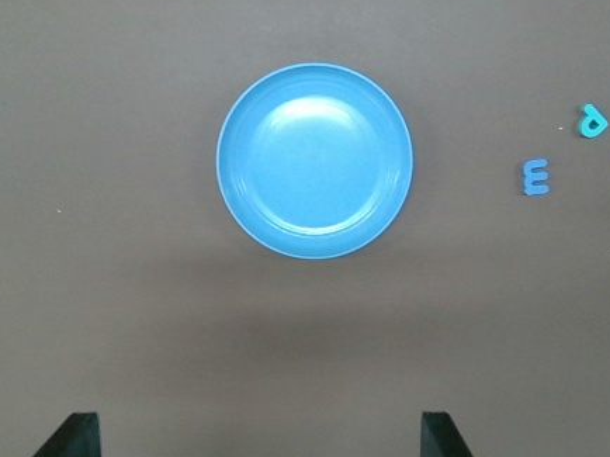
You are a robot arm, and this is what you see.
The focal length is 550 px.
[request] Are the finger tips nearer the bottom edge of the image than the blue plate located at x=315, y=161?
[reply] Yes.
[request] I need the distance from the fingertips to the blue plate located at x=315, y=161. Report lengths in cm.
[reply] Measured at the fingertips, my distance to the blue plate is 42.1cm.
